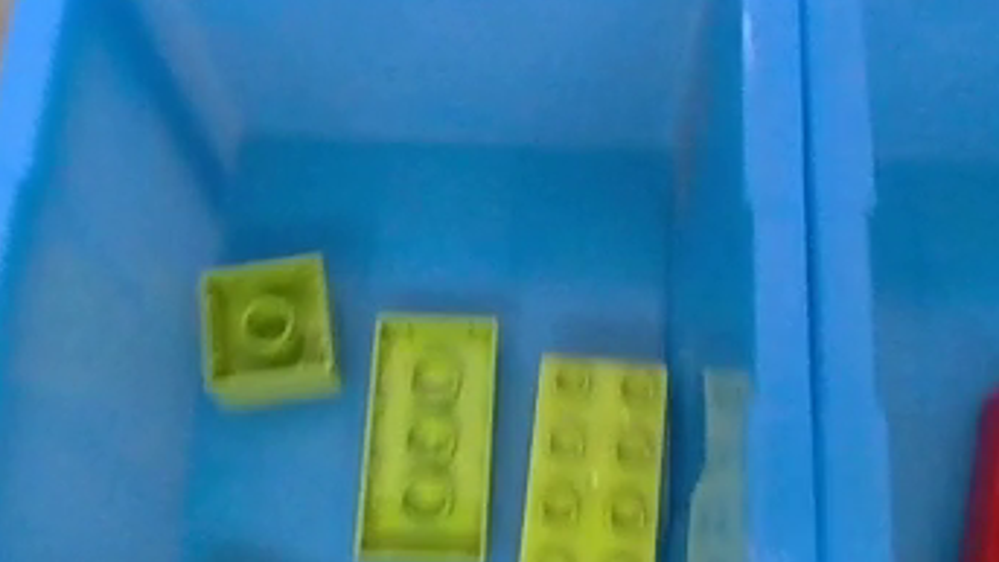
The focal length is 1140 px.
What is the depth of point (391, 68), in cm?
29.6
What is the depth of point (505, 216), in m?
0.32
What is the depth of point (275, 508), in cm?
29.7
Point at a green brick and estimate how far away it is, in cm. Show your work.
Position in the image: (595, 464)
Opposite edges: (528, 490), (659, 503)
Span in pixels = √((659 - 528)² + (503 - 490)²) = 132 px
Real span ≈ 3.1 cm
Depth = focal length · real span / span in pixels = 1140 · 3.1 / 132 = 26.8 cm
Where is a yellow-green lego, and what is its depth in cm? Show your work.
Position in the image: (426, 464)
Opposite edges: (364, 437), (489, 444)
Span in pixels = √((489 - 364)² + (444 - 437)²) = 125 px
Real span ≈ 3.2 cm
Depth = focal length · real span / span in pixels = 1140 · 3.2 / 125 = 29.2 cm
